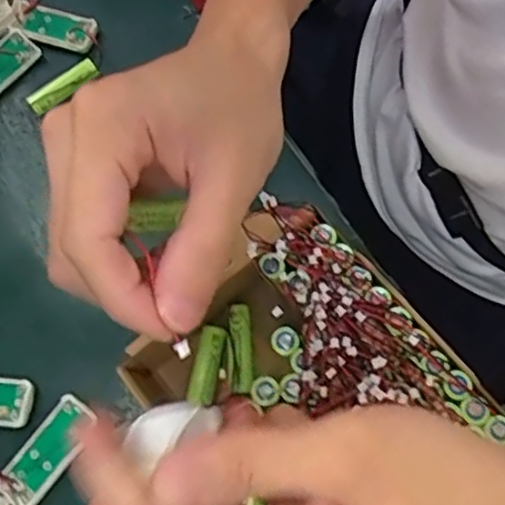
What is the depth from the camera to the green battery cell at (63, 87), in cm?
45.0
